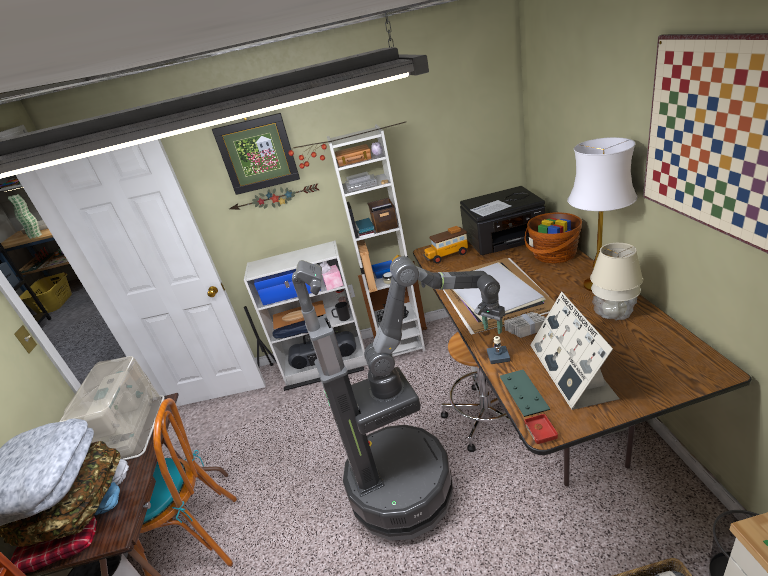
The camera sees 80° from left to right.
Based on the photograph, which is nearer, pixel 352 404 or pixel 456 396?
pixel 352 404

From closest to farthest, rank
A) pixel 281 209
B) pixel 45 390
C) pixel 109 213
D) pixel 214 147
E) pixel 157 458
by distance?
1. pixel 157 458
2. pixel 45 390
3. pixel 109 213
4. pixel 214 147
5. pixel 281 209

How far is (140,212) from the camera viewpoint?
9.073ft

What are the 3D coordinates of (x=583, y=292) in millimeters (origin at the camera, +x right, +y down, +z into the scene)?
(1060, 24, 2439)

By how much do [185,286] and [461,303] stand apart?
71.09 inches

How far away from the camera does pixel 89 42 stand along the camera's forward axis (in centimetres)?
15.9

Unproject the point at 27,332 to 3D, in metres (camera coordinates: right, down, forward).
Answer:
(-1.720, 0.215, 2.214)

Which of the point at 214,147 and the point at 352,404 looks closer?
the point at 352,404

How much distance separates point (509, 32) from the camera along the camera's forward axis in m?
2.901

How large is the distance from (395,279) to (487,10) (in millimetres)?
2026

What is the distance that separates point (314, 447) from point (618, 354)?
1867 mm

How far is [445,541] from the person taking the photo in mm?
2239

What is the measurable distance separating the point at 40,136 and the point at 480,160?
2.697 m

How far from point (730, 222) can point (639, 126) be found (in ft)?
2.058

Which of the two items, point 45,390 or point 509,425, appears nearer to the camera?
point 45,390

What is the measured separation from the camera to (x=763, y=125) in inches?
57.37

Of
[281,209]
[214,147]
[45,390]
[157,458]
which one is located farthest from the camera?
[281,209]

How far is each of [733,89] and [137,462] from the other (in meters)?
2.794

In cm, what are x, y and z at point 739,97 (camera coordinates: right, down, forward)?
(117.2, -62.8, 151.4)

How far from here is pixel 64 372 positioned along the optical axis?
238.1cm

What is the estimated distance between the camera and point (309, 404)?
128.30 inches

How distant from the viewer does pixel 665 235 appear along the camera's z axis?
207.1cm

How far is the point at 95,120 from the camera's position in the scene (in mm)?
1109
